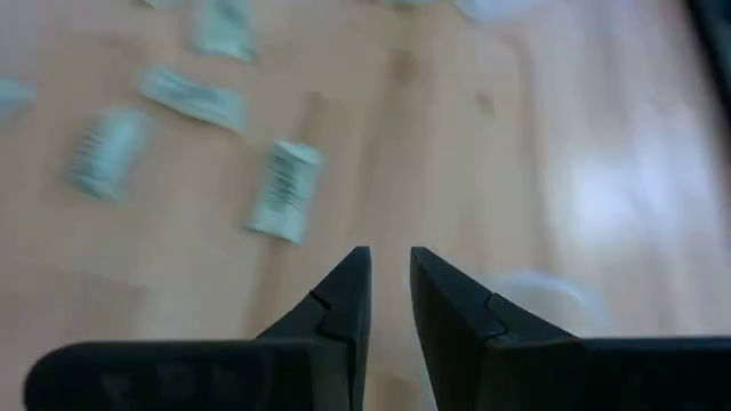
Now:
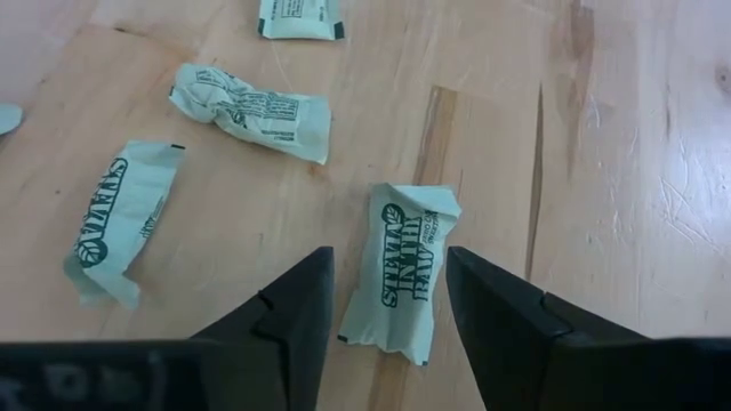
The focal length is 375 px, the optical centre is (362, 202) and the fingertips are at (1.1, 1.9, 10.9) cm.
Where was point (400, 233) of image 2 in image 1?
[283, 171]
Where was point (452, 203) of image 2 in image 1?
[315, 157]
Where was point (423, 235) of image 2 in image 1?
[293, 172]
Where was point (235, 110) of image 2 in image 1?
[183, 96]
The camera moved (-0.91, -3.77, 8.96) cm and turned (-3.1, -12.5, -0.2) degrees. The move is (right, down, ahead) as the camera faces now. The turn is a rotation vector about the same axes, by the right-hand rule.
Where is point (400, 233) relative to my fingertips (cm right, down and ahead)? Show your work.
In image 1: (283, 171)
Lens distortion: small
Without the rotation = (283, 171) rotated by (3.1, 12.5, 0.2) degrees = (366, 151)
Parallax in y = 151 - 233 = -82 px
Pixels from centre = 151 - 202 = -51 px
Depth = (focal length * move down - pixels from centre * move ahead) / parallax = (375 * (-3.77) - (-51) * 8.96) / (-82) = (-1413.75 - (-456.96)) / (-82) = -956.79 / (-82) = 11.7 cm
Right of the camera = (x - centre x) * depth / focal length = (400 - 362) * 11.7 / 375 = 1.2 cm
Down from the camera = (y - centre y) * depth / focal length = (233 - 202) * 11.7 / 375 = 1.0 cm
From the fingertips = (right, down, depth) - fingertips = (1.2, 1.0, 11.7) - (1.1, 1.9, 10.9) = (0.1, -0.9, 0.8) cm
Would the fingertips close on that exact spot? maybe
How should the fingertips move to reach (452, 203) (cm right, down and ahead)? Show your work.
In image 1: (315, 157)
Lens distortion: small
Without the rotation = (315, 157) rotated by (3.1, 12.5, 0.2) degrees = (397, 136)
Parallax in y = 136 - 203 = -67 px
Pixels from centre = 136 - 202 = -66 px
Depth = (focal length * move down - pixels from centre * move ahead) / parallax = (375 * (-3.77) - (-66) * 8.96) / (-67) = (-1413.75 - (-591.36)) / (-67) = -822.39 / (-67) = 12.3 cm
Right of the camera = (x - centre x) * depth / focal length = (452 - 362) * 12.3 / 375 = 3.0 cm
Down from the camera = (y - centre y) * depth / focal length = (203 - 202) * 12.3 / 375 = 0.0 cm
From the fingertips = (right, down, depth) - fingertips = (3.0, 0.0, 12.3) - (1.1, 1.9, 10.9) = (1.9, -1.9, 1.4) cm
Would the fingertips close on that exact spot? no
